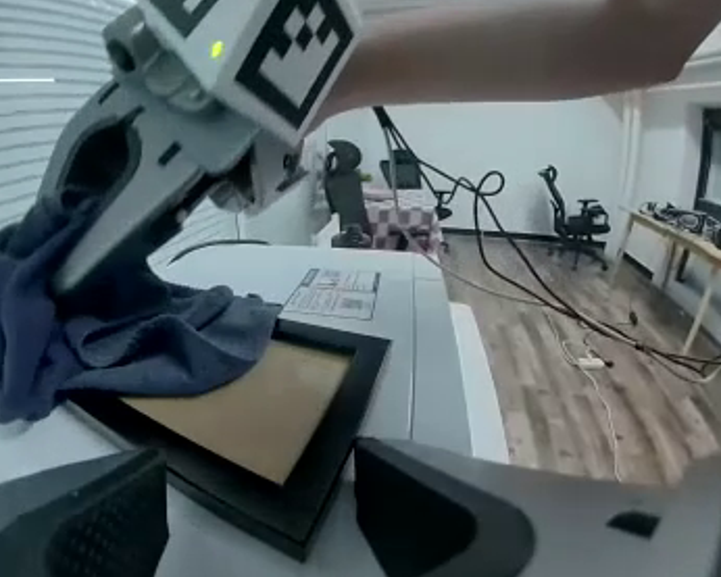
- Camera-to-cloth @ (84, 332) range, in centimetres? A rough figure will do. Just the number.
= 12
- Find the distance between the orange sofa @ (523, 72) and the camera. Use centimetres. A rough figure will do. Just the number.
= No orange sofa in view.
